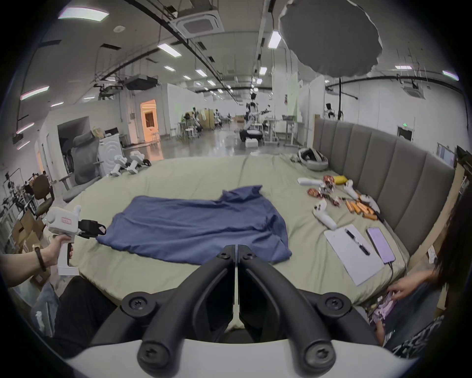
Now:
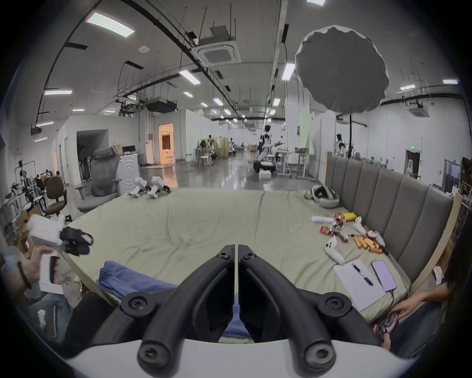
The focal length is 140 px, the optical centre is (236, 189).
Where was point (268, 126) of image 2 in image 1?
[253, 94]
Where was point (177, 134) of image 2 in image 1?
[160, 110]
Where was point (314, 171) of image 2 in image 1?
[303, 139]
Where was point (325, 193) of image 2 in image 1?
[312, 155]
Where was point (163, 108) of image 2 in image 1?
[144, 85]
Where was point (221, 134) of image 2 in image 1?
[206, 106]
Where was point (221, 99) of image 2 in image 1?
[205, 70]
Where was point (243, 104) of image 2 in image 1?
[228, 74]
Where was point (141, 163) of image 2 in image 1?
[125, 144]
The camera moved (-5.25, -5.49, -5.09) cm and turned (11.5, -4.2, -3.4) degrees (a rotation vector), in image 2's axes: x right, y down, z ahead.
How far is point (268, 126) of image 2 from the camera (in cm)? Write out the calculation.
In image 1: (253, 94)
Lens distortion: too large to triangulate
Depth by eye ≈ 408.2 cm
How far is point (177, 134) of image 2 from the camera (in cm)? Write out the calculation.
In image 1: (160, 110)
Lens distortion: too large to triangulate
Depth by eye ≈ 682.7 cm
